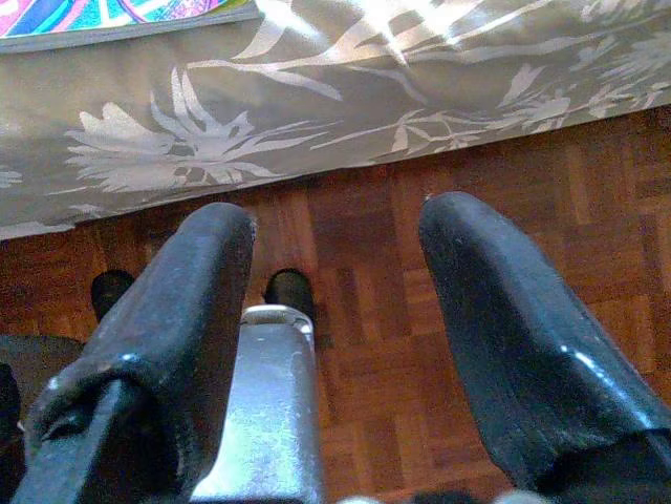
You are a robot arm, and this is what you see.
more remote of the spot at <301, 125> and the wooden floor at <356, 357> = the wooden floor at <356, 357>
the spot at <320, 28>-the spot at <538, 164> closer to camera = the spot at <320, 28>
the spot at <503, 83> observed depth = 372 millimeters
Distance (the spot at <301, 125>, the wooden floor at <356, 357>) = 458 millimeters
